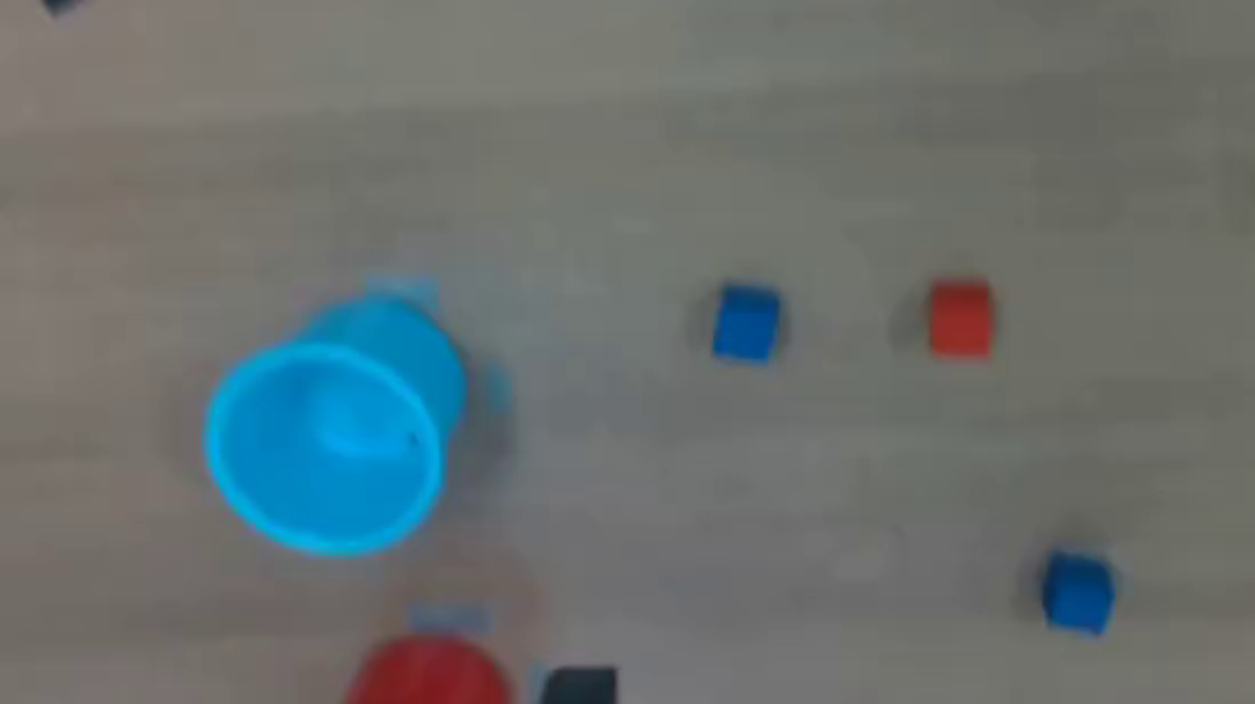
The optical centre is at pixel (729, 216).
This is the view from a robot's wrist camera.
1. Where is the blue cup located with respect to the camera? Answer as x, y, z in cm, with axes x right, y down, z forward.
(-18.9, 10.3, 66.0)
